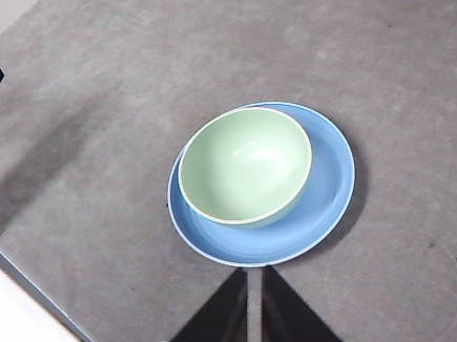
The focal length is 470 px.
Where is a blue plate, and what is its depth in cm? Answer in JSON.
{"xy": [275, 243], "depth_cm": 46.7}
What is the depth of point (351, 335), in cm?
41.4
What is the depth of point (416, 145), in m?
0.498
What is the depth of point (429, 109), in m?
0.517
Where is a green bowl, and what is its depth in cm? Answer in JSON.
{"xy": [245, 166], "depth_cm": 51.8}
